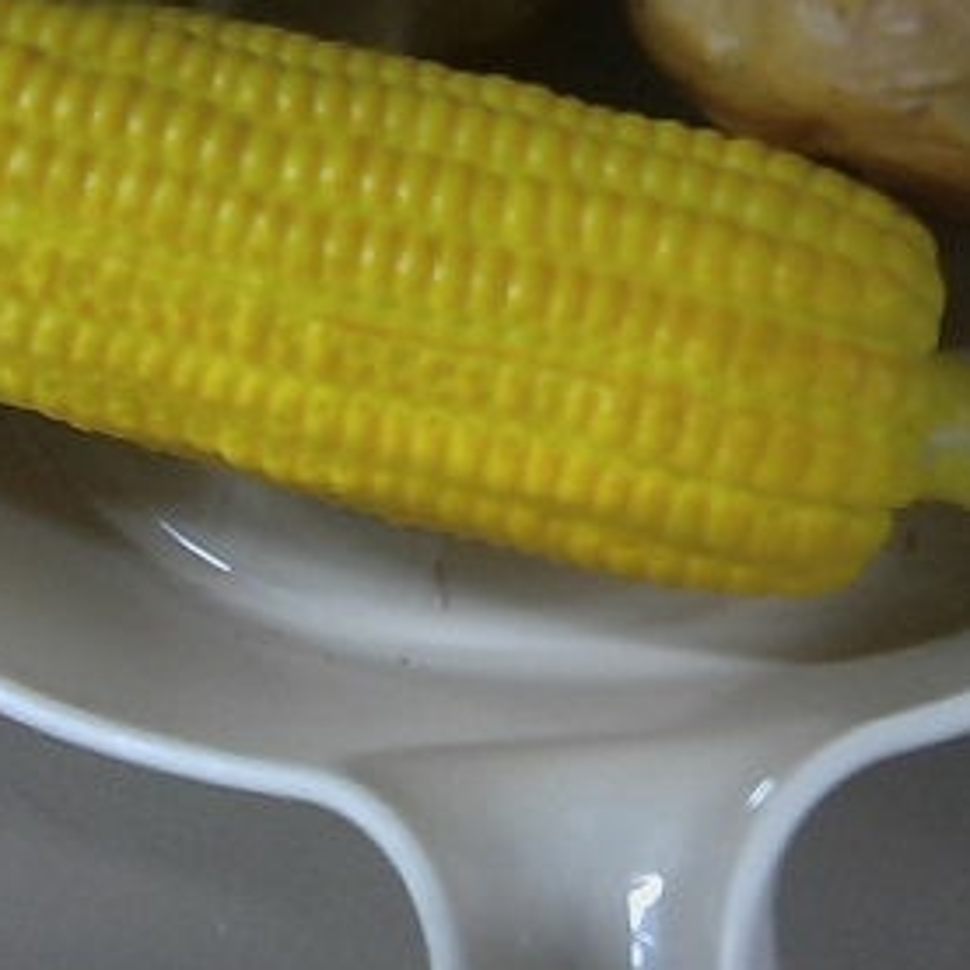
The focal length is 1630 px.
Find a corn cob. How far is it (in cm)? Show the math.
Location: (467, 306)
Opposite edges: (214, 458), (315, 40)
Size in the image = √((315 − 214)² + (458 − 40)²) = 430 px
Actual size ≈ 4.7 cm
Distance from the camera = focal length × actual size / size in the image = 1630 × 4.7 / 430 = 17.8 cm
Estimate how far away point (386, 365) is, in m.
0.17
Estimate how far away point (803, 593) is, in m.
0.18
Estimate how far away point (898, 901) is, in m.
0.22
